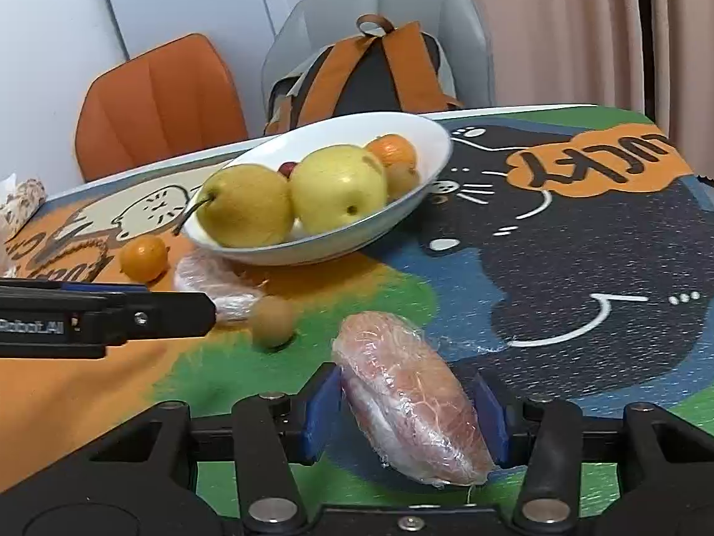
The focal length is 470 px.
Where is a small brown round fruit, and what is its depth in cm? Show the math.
Location: (273, 315)
Edge pixels: (272, 296), (272, 348)
Span in pixels = 348 - 296 = 52 px
Physical span ~ 2.9 cm
Depth = focal length * physical span / span in pixels = 470 * 2.9 / 52 = 26.2 cm
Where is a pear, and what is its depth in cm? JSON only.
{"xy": [249, 210], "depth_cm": 26.7}
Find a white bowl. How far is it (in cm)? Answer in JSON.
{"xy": [357, 129], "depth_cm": 40.7}
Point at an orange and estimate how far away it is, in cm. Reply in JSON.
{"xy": [145, 255], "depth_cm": 32.0}
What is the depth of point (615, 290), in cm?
23.2
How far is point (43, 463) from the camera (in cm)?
19.9
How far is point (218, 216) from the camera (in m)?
0.260
